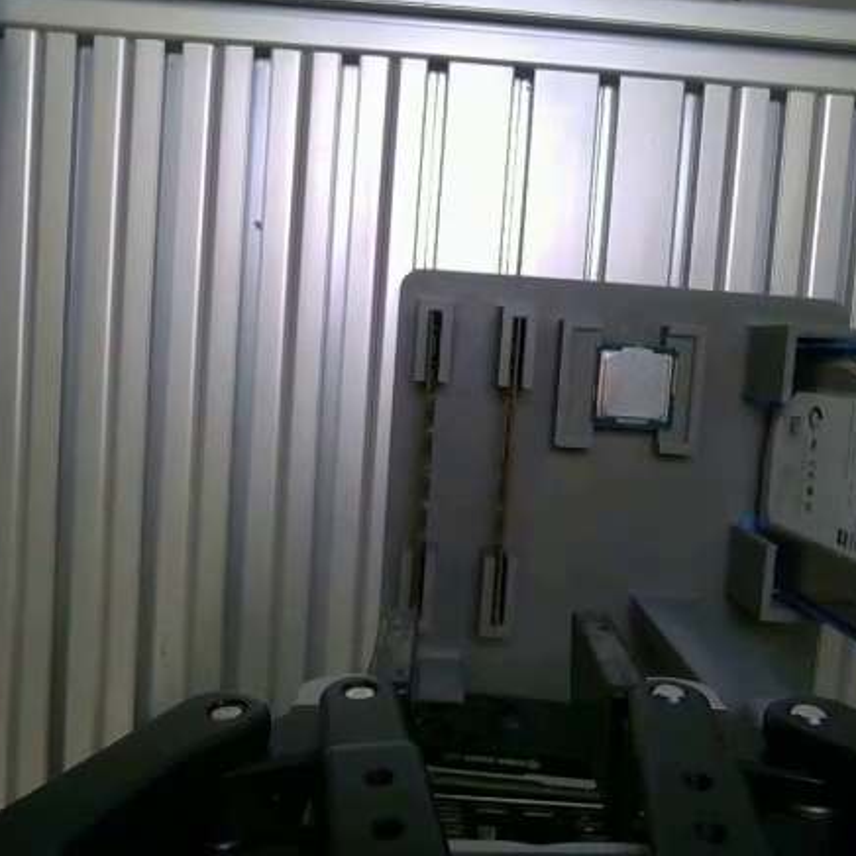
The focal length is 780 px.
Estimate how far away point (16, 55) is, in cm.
34.3
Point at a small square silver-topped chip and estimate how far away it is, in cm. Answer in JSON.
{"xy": [633, 374], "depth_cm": 33.9}
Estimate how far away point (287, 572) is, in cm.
35.9
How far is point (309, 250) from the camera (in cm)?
35.1
